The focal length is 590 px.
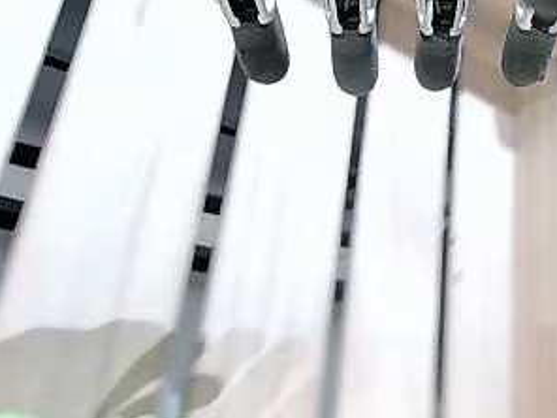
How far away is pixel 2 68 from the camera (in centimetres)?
27.1

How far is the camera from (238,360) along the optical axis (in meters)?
0.29

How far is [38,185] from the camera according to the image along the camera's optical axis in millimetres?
268

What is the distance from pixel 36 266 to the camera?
260 millimetres

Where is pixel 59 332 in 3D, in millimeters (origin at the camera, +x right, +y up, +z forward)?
(-84, -49, 258)

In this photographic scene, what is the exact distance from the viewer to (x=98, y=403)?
0.26m

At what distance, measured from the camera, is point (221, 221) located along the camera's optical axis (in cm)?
30.4

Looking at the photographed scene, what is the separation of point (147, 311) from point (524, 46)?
196 millimetres

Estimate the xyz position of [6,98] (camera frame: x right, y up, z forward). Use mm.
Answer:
(-107, 45, 269)

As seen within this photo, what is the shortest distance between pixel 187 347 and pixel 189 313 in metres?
0.01

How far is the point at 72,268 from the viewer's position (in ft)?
0.87

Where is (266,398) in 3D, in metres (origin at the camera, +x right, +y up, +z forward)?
(-0.005, -0.092, 0.293)

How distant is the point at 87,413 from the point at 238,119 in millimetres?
154

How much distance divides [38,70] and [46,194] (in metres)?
0.05

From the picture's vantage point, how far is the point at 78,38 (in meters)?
0.29

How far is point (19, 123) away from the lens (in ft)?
0.89
